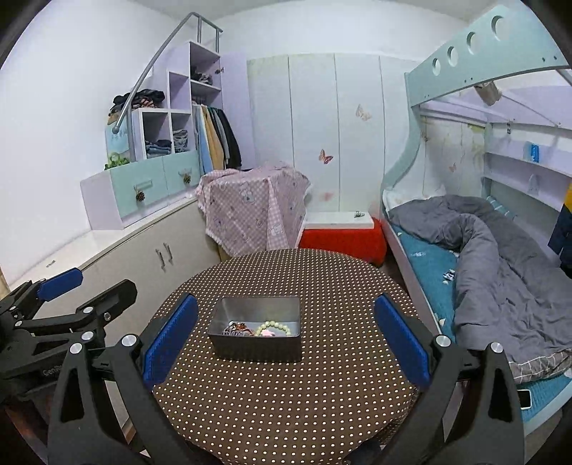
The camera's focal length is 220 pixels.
> Point to the open metal tin, then give the depth in centimeters.
(257, 349), 29 centimetres
> Which sits in front relative to the camera, the surface at (172, 131) or the surface at (200, 295)?
surface at (200, 295)
> Is a round brown dotted table in the frame?
yes
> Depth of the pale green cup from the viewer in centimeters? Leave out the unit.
pale green cup not visible
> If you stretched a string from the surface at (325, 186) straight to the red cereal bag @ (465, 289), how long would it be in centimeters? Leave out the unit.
no red cereal bag in view
> Could you estimate how far the surface at (277, 134) is from the camera in centimeters? Leave out the unit.
174
